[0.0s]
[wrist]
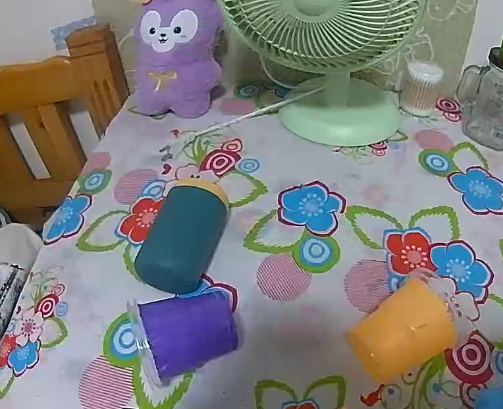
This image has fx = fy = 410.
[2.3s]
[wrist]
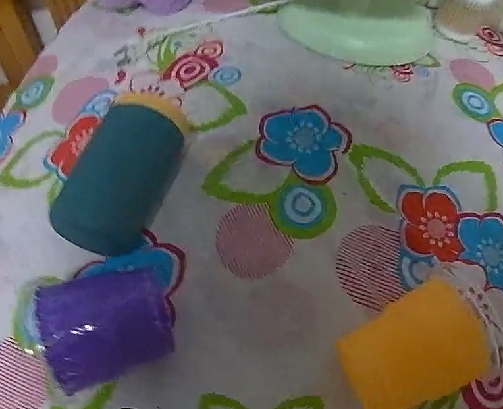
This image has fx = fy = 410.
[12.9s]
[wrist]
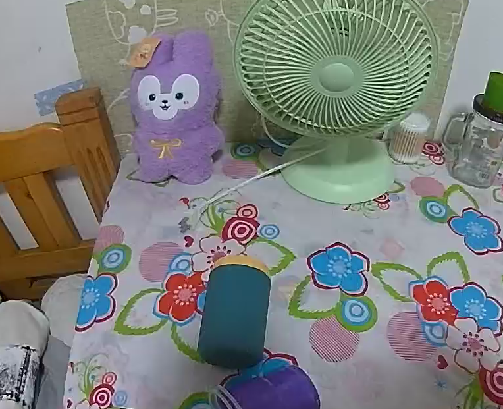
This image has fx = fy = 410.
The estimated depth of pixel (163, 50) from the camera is 552 millimetres.
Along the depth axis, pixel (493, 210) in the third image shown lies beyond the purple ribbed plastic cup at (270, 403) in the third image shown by 251 millimetres.
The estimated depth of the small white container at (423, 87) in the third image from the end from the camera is 546 millimetres.
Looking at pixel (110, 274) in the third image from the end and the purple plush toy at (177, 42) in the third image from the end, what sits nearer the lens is pixel (110, 274) in the third image from the end.
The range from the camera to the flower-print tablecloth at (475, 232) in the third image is 515 millimetres.
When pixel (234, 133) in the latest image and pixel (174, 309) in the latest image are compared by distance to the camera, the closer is pixel (174, 309) in the latest image.
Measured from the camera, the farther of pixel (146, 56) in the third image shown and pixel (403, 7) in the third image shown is pixel (146, 56) in the third image shown.
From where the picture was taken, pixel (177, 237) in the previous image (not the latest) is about 285 millimetres away.
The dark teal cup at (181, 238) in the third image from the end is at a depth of 374 millimetres.
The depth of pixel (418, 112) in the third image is 664 millimetres.
